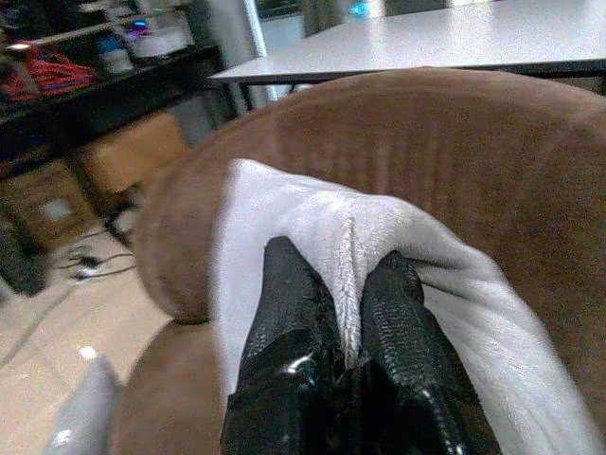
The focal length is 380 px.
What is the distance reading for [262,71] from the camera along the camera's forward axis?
907mm

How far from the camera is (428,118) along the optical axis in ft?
1.732

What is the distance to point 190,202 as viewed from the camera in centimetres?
65.5

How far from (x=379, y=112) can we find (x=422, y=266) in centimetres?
51.3

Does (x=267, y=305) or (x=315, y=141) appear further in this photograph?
(x=315, y=141)

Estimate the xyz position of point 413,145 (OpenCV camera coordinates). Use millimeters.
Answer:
(155, -109, 538)

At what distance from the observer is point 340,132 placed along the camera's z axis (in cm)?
60.7

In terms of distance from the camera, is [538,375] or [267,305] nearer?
[267,305]

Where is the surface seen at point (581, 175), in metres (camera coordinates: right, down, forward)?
(0.295, -0.051, 0.404)

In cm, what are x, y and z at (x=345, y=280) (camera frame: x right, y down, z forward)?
(0.8, 1.0, 6.8)

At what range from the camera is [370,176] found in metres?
0.580

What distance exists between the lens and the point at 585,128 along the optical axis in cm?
42.0

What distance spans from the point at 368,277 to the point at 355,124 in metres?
0.554

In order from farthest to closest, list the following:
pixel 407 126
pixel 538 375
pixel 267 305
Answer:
pixel 407 126 → pixel 538 375 → pixel 267 305

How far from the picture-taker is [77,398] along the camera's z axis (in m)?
0.671

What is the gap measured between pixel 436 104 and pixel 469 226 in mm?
173

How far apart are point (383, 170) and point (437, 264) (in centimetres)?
47.9

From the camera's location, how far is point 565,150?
1.386ft

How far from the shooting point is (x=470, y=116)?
495 millimetres

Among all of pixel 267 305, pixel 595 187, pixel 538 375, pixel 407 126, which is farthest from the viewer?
pixel 407 126

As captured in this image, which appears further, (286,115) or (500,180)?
(286,115)

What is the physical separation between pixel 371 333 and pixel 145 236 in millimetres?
646

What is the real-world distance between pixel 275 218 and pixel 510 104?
47.4cm
